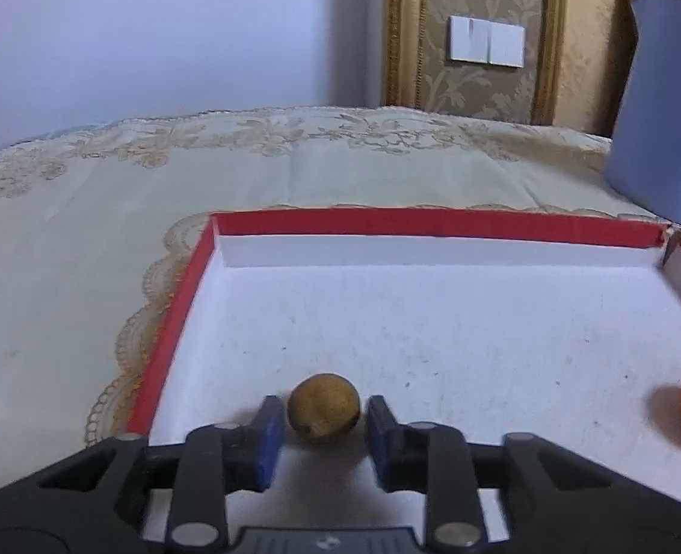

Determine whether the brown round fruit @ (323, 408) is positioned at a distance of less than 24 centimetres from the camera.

Yes

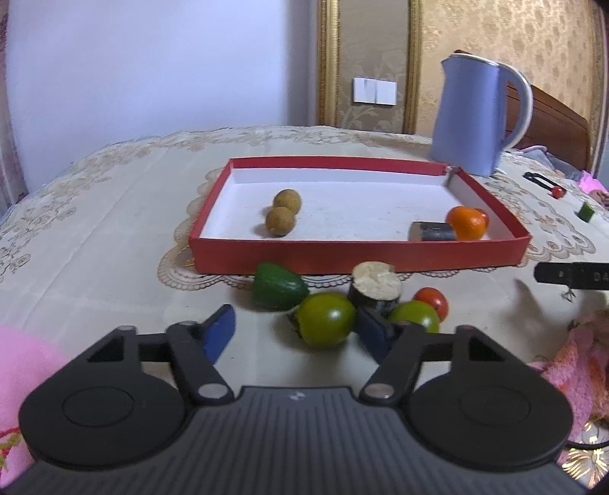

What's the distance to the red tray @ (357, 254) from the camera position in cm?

About 20.1 centimetres

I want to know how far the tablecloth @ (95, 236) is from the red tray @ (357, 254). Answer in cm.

About 27.2 centimetres

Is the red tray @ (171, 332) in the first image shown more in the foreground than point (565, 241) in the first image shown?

Yes

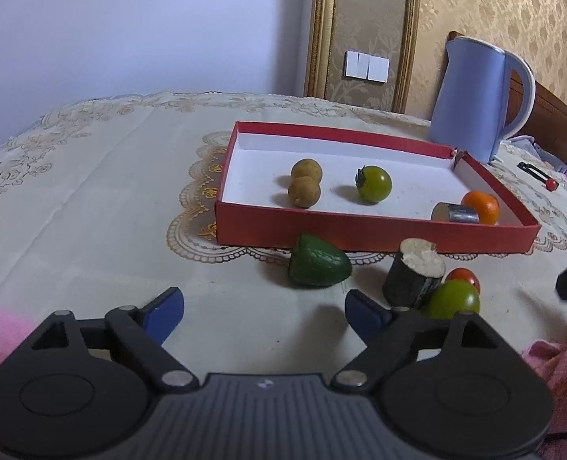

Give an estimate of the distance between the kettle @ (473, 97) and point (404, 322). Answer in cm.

About 51.2 centimetres

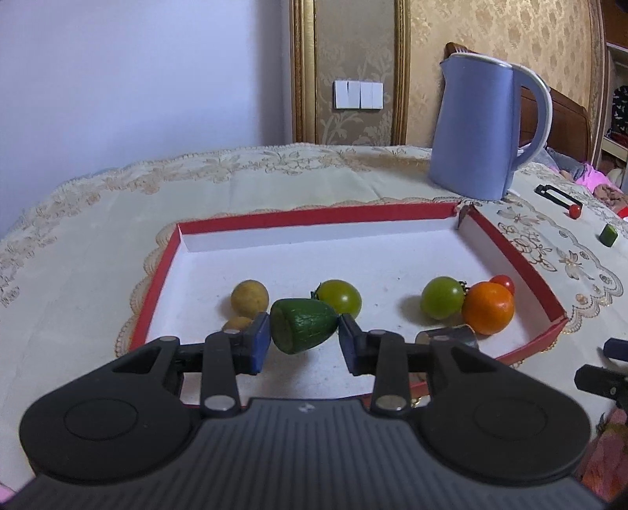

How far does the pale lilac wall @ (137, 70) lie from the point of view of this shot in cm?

About 62.7 centimetres

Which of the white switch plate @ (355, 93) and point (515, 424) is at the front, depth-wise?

Point (515, 424)

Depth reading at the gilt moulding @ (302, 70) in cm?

About 70.8 centimetres

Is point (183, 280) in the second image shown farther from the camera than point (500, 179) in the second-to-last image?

No

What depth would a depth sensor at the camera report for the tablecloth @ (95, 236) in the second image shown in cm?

About 25.6 centimetres

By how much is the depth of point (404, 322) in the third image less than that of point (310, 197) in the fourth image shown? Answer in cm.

30.2 centimetres

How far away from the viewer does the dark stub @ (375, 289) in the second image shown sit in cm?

About 16.2 centimetres

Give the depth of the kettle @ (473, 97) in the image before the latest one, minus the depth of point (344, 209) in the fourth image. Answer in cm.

12.6 centimetres

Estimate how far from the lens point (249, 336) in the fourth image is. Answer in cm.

About 10.2 centimetres

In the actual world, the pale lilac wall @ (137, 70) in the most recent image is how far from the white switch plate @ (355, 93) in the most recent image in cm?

About 66.3 centimetres

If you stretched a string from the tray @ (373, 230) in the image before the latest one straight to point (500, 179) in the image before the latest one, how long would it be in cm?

About 38.1 centimetres

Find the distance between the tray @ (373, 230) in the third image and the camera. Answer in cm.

About 19.4 centimetres

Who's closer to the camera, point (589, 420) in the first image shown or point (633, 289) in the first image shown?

Point (589, 420) in the first image shown

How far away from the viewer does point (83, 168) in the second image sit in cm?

About 47.3 centimetres

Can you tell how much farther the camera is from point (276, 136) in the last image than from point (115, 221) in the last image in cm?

About 54.5 centimetres

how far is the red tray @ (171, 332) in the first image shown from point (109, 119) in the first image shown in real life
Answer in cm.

About 76.8 centimetres

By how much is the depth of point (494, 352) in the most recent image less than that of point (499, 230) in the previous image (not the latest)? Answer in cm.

3.0 centimetres

